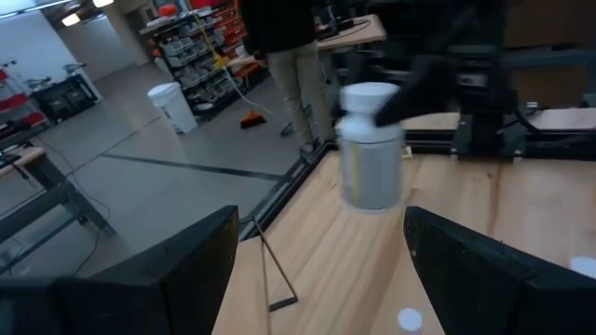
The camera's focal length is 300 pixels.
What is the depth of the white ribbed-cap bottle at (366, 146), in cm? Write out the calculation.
Real span ≈ 5.9 cm
Edges: (340, 149), (401, 144)
Span in pixels = √((401 - 340)² + (149 - 144)²) = 61 px
Depth = focal length × real span / span in pixels = 300 × 5.9 / 61 = 29.0 cm
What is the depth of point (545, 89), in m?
1.866
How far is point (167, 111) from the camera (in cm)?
370.8
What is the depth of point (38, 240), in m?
2.362
